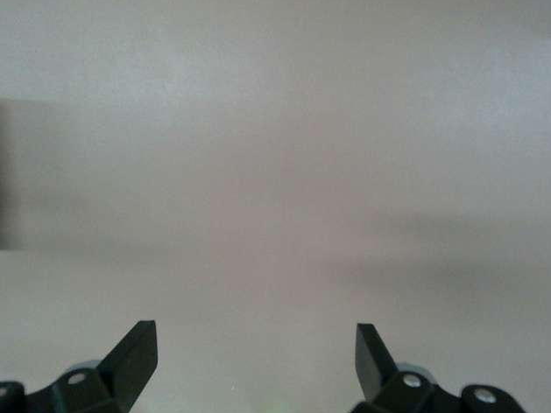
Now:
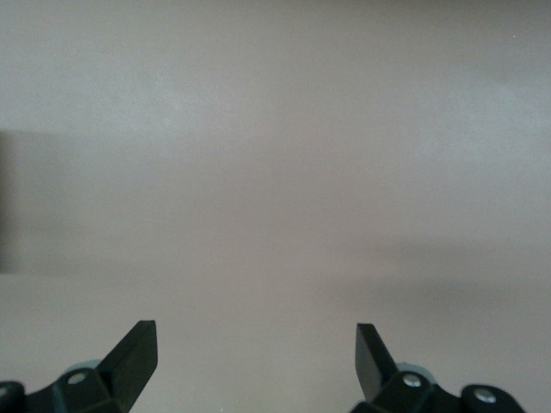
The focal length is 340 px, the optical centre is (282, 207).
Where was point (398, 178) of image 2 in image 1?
[422, 149]
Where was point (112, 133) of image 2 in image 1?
[111, 100]
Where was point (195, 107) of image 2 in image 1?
[200, 70]
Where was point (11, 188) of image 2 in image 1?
[8, 161]
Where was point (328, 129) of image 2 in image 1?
[345, 93]
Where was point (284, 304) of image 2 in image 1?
[296, 284]
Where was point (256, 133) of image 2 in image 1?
[266, 99]
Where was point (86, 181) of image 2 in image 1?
[85, 153]
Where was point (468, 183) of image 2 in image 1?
[501, 153]
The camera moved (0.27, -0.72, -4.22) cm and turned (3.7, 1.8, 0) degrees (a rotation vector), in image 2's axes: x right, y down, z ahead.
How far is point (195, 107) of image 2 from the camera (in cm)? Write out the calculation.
Match in image 1: (200, 70)
Lens distortion: small
Corrected for the turn = (200, 70) rotated by (-3.7, -1.8, 0) degrees = (191, 94)
Parallax in y = 94 − 107 = -13 px
Pixels from centre = 94 − 207 = -113 px
Depth = (focal length × move down − pixels from centre × move ahead) / parallax = (340 × (-0.72) − (-113) × (-4.22)) / (-13) = (-244.8 − 476.86) / (-13) = -721.66 / (-13) = 55.5 cm
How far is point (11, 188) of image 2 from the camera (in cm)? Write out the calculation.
Match in image 1: (8, 161)
Lens distortion: small
Corrected for the turn = (8, 161) rotated by (-3.7, -1.8, 0) degrees = (-8, 182)
Parallax in x = -8 − 11 = -19 px
Pixels from centre = -8 − 282 = -290 px
Depth = (focal length × move right − pixels from centre × move ahead) / parallax = (340 × 0.27 − (-290) × (-4.22)) / (-19) = (91.8 − 1223.8) / (-19) = -1132 / (-19) = 59.6 cm
